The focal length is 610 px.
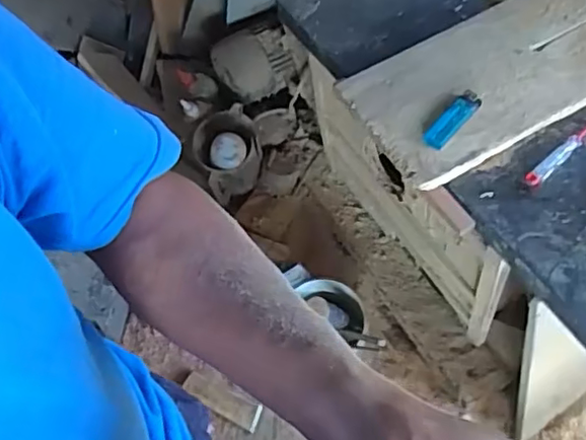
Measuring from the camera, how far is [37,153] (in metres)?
0.296

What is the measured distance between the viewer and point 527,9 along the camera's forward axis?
730 mm

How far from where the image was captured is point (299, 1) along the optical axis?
0.825m

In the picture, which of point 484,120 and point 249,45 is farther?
point 249,45

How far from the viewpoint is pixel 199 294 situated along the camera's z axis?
34.2 cm

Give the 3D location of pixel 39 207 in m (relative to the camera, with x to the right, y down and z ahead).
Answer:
(-0.128, -0.006, 0.306)

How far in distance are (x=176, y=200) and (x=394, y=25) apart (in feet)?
1.664

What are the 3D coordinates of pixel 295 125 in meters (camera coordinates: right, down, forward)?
(0.007, -0.264, 1.688)

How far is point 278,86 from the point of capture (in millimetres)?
1673

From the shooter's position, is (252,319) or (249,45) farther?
(249,45)

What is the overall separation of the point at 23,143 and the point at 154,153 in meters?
0.100

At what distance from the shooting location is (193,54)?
198.7cm

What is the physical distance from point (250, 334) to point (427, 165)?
14.45 inches

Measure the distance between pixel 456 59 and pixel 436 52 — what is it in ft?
0.082

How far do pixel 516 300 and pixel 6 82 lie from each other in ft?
3.973

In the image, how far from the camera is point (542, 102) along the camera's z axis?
655mm

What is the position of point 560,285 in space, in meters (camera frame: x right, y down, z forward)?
(0.248, 0.060, 0.568)

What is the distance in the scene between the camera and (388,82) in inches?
27.94

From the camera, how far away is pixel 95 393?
0.329 metres

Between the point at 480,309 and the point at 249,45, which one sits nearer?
the point at 480,309

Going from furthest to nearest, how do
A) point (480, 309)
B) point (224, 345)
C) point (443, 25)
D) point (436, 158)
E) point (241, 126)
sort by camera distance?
point (241, 126), point (480, 309), point (443, 25), point (436, 158), point (224, 345)

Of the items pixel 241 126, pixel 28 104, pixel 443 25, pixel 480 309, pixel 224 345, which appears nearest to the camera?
pixel 28 104

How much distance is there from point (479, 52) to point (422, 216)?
488 mm
